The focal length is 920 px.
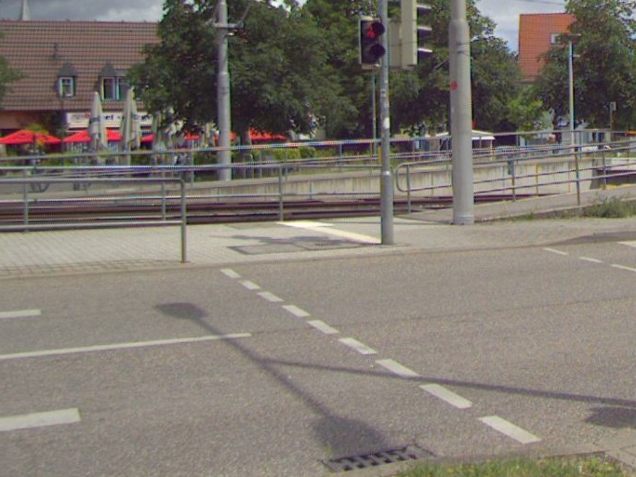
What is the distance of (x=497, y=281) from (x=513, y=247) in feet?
7.14

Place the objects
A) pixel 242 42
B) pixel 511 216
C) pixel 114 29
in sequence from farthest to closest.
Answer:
pixel 114 29 > pixel 242 42 > pixel 511 216

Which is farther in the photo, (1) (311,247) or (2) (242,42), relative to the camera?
(2) (242,42)

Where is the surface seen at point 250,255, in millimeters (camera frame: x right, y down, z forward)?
(-697, 167, 10433)

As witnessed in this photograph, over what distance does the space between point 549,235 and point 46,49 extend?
5457 cm

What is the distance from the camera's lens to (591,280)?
8.84 metres

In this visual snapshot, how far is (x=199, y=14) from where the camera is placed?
1236 inches

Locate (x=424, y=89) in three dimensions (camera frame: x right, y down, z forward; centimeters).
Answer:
(413, -554, 3540)

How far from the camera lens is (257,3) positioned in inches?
1253

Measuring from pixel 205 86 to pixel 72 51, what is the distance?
31.7 m

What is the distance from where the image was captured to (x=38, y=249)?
36.1ft

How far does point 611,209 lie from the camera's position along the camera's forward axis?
14886 mm

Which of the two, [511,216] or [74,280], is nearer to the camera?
[74,280]

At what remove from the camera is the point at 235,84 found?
105ft

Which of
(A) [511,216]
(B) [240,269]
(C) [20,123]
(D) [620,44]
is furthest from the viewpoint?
(C) [20,123]

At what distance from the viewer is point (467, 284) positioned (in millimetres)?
8657

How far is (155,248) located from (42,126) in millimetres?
43740

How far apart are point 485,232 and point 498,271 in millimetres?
2735

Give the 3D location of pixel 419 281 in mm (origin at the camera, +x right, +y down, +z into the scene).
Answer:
(1004, 406, 8972)

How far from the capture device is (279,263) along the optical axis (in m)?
10.0

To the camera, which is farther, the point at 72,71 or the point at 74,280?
the point at 72,71

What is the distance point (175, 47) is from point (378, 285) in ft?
84.6

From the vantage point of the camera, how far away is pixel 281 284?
881cm
